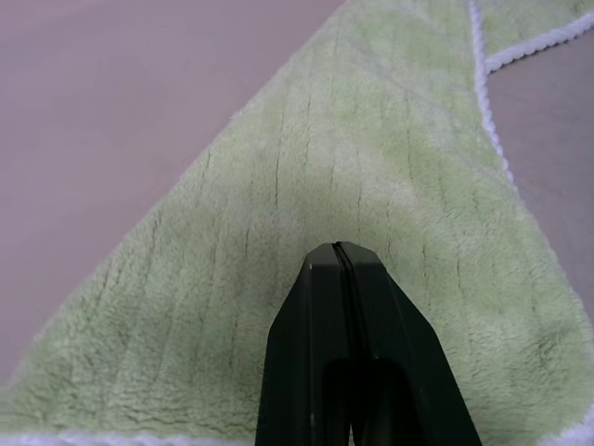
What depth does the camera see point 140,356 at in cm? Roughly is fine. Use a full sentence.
Point 140,356 lies at roughly 8 centimetres from the camera.
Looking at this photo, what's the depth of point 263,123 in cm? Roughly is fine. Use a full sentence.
In camera coordinates, point 263,123 has a depth of 13 centimetres.
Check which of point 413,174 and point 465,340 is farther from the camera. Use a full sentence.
Of point 413,174 and point 465,340, the one sitting further away is point 413,174.
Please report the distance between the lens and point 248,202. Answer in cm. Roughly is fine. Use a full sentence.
From the lens, point 248,202 is about 11 centimetres away.
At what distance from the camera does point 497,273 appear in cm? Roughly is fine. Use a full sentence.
Point 497,273 lies at roughly 10 centimetres from the camera.
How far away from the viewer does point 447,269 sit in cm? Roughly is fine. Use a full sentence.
Relative to the camera, point 447,269 sits at a depth of 10 centimetres.
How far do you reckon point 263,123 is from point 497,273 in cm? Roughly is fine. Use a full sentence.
The actual distance between point 263,123 and point 497,273 is close to 9 centimetres.
